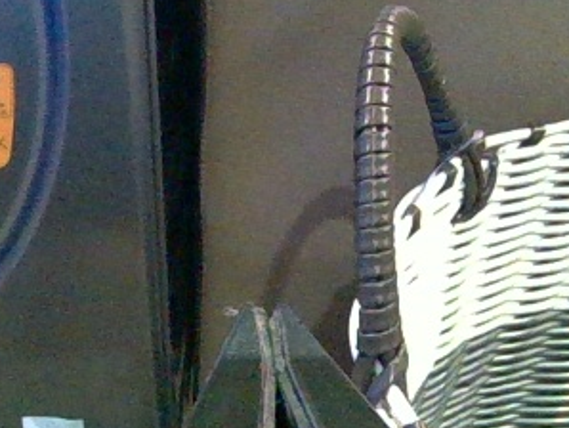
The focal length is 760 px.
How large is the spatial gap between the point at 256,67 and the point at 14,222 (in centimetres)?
15.7

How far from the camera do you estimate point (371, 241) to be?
205 mm

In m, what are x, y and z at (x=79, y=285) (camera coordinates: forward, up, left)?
(0.431, -0.041, 0.118)

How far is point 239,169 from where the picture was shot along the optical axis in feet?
1.376

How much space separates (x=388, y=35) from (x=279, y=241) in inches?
9.23

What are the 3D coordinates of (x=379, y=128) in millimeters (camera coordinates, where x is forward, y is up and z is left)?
(211, 23, -25)

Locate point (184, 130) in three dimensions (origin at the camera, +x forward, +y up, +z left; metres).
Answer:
(0.421, 0.047, 0.057)

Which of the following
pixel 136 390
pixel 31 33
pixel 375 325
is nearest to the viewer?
pixel 375 325

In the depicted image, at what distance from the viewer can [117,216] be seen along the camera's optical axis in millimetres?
406

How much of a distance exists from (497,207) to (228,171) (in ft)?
0.459

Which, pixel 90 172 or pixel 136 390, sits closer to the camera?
pixel 90 172

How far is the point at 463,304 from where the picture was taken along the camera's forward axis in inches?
15.63

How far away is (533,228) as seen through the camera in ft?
1.314

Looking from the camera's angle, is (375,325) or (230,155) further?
(230,155)

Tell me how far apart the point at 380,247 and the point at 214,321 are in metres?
0.294

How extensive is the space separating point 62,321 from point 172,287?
0.070m

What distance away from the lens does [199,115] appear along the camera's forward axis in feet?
1.328

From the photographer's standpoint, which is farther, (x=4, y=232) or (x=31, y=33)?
(x=4, y=232)

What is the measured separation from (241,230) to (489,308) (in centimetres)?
13.9

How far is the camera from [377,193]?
20.6 centimetres

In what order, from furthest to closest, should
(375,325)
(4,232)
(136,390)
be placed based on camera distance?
(136,390) → (4,232) → (375,325)

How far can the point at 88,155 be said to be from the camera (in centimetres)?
38.3

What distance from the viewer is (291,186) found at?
1.402ft
